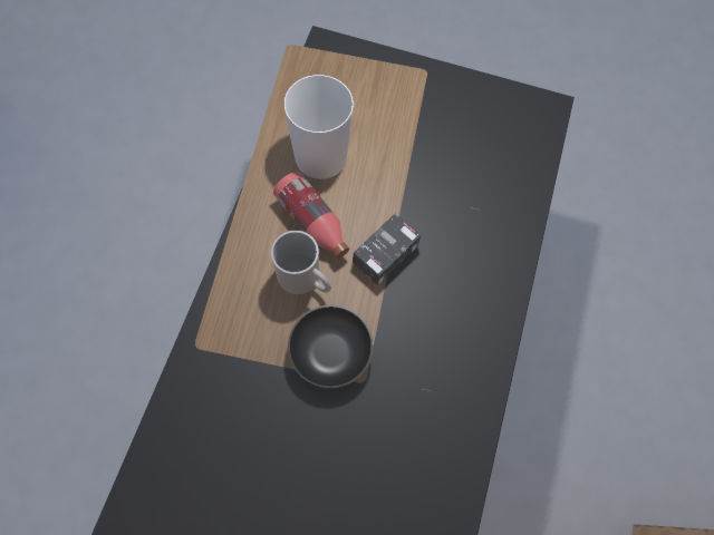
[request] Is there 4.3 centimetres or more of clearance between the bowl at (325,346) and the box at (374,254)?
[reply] yes
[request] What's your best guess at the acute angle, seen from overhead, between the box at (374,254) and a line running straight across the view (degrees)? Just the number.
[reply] 46
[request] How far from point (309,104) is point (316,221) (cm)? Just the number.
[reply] 22.0
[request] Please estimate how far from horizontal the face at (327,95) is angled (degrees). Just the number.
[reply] 88
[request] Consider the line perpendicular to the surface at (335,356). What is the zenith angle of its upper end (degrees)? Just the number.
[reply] 0
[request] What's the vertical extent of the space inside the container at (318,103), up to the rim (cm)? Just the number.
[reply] 16.5
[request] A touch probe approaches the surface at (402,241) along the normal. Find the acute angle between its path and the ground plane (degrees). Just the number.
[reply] 90
